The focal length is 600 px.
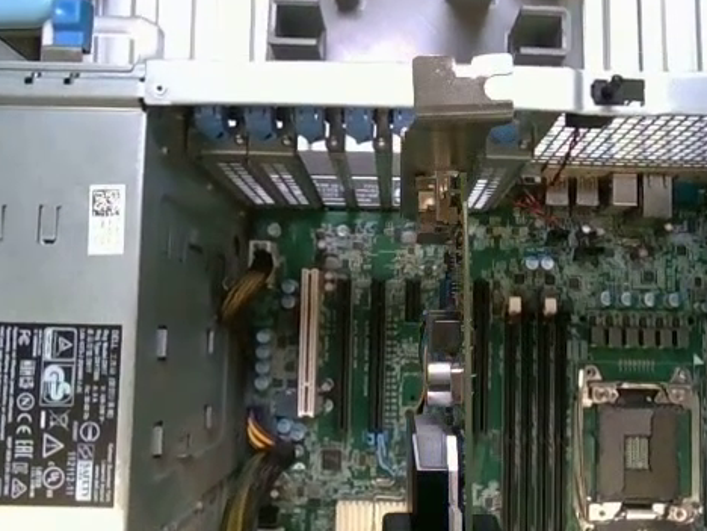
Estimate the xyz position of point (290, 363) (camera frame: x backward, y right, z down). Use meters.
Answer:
(-0.358, -0.037, 0.059)

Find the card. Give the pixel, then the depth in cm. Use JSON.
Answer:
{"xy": [437, 492], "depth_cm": 11.7}

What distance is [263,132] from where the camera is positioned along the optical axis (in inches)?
9.97

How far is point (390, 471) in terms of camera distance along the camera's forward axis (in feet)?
1.130

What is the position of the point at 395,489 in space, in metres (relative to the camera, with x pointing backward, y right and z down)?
(-0.343, 0.025, 0.132)

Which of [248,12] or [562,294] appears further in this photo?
[248,12]

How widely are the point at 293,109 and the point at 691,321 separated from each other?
10.49 inches

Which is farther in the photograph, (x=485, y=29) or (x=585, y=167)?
(x=485, y=29)

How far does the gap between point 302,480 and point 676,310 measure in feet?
0.811

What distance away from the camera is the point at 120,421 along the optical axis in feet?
0.698

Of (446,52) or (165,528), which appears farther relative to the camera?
(446,52)

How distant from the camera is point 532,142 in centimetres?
25.6

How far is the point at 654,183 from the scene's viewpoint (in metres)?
0.329

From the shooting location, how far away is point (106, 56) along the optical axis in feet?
0.799

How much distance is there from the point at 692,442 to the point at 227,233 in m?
0.299

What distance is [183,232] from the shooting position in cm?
26.6

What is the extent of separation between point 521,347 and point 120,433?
0.230 m

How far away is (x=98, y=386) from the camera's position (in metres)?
0.214
